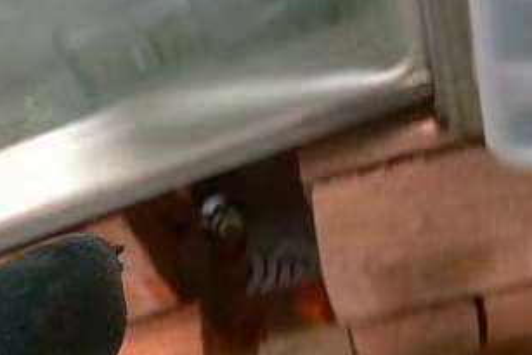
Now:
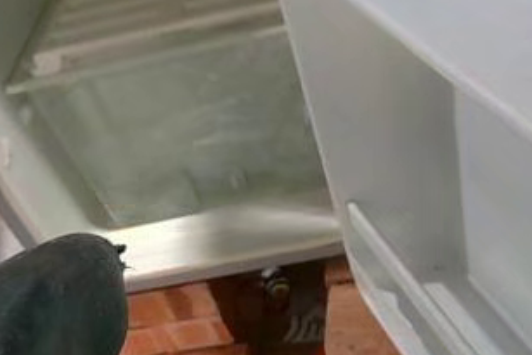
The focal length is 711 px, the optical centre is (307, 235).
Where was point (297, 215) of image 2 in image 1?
[241, 90]
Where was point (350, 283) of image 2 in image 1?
[339, 176]
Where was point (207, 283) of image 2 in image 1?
[122, 217]
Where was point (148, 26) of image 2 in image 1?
out of view
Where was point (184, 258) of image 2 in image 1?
[79, 182]
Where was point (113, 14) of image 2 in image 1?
out of view
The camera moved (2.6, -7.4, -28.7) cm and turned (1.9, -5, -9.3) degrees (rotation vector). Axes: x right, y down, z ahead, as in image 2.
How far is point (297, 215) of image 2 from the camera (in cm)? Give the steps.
Match in image 1: (241, 90)
Lens distortion: small
Corrected for the turn = (241, 90) rotated by (-1.9, 5, 9.3) degrees = (325, 111)
Parallax in y = 111 - 215 = -104 px
Pixels from centre = 111 - 235 = -124 px
Depth = (focal length × move down - pixels from centre × move ahead) / parallax = (711 × (-7.4) - (-124) × (-28.7)) / (-104) = (-5261.4 - 3558.8) / (-104) = -8820.2 / (-104) = 84.8 cm
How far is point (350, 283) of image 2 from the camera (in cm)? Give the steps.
Match in image 1: (339, 176)
Lens distortion: small
Corrected for the turn = (339, 176) rotated by (-1.9, 5, 9.3) degrees = (408, 210)
Parallax in y = 210 - 283 = -73 px
Pixels from centre = 210 - 235 = -25 px
Depth = (focal length × move down - pixels from centre × move ahead) / parallax = (711 × (-7.4) - (-25) × (-28.7)) / (-73) = (-5261.4 - 717.5) / (-73) = -5978.9 / (-73) = 81.9 cm
